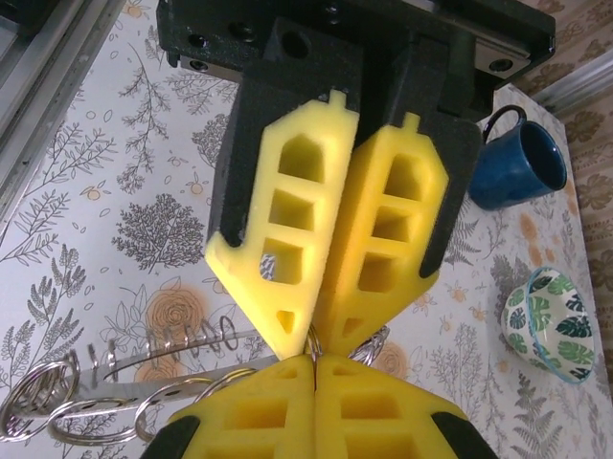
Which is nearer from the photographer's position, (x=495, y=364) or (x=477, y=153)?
(x=477, y=153)

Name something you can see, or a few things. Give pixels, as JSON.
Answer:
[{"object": "strip", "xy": [106, 392]}]

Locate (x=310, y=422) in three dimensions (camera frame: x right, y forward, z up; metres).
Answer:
(0.000, 0.061, -0.031)

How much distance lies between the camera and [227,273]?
83 millimetres

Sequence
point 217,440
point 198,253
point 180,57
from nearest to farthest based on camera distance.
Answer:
point 217,440 < point 180,57 < point 198,253

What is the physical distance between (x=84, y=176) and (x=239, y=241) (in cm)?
22.7

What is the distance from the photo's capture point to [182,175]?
29.3 centimetres

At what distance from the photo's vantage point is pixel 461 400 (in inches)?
14.53

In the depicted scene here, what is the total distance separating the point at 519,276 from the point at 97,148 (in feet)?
1.609

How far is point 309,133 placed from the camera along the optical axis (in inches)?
3.18

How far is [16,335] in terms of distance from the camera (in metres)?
0.213

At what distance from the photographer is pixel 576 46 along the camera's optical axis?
64.8 centimetres

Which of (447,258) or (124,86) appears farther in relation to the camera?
(447,258)

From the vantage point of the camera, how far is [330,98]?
0.081 metres

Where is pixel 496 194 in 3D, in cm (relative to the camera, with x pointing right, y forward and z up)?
(22.6, 44.9, 4.2)

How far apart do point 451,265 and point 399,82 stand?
371 mm

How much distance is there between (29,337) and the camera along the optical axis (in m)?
0.216

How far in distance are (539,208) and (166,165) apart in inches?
21.06
